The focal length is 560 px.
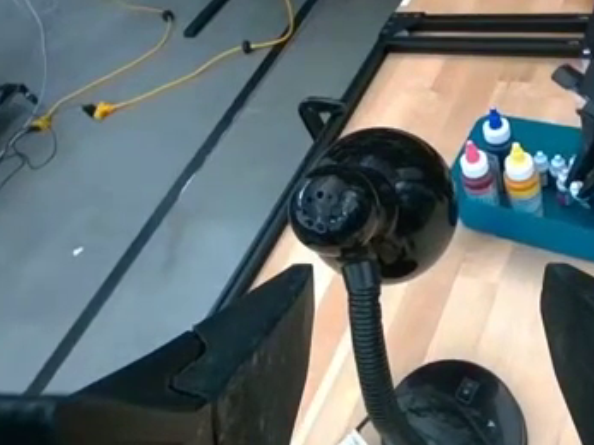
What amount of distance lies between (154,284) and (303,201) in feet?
5.760

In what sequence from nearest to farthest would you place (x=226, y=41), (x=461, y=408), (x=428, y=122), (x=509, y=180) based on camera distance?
(x=461, y=408), (x=509, y=180), (x=428, y=122), (x=226, y=41)

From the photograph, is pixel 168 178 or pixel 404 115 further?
pixel 168 178

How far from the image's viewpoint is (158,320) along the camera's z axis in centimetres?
188.5

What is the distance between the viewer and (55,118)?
9.869 feet

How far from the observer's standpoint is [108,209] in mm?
2361

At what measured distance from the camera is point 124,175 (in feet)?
8.111

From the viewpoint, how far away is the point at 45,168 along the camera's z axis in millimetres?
2747

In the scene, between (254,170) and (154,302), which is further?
(254,170)

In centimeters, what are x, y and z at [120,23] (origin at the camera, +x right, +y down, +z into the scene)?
(-105.8, -121.4, 345.8)

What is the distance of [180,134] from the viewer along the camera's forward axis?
248.8 cm

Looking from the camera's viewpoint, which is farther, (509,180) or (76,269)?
(76,269)

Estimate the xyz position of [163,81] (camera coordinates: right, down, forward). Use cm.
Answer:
(-65.5, -70.6, 283.1)

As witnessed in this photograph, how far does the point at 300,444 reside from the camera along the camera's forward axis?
55.0 cm

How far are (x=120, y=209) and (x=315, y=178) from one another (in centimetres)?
212.8

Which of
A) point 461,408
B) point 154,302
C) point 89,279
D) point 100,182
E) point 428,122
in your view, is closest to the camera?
point 461,408

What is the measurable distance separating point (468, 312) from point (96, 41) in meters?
3.362

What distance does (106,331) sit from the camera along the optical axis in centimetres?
195.4

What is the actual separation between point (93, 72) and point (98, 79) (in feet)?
0.381

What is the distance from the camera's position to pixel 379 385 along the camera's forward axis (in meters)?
0.354

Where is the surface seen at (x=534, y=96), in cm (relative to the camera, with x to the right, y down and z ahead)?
(31.2, -16.5, 68.9)

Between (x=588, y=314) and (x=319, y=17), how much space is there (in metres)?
2.746

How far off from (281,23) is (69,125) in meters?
1.185
